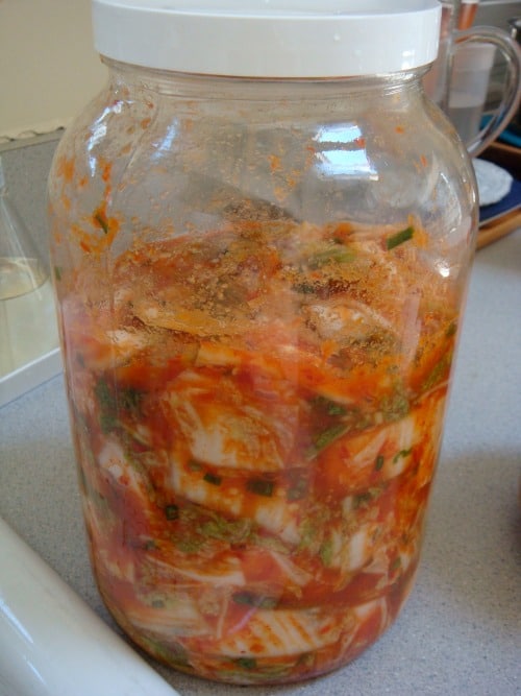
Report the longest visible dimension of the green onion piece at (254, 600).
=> Approximately 1.8 centimeters.
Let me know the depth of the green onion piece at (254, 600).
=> Approximately 44.0 centimeters.
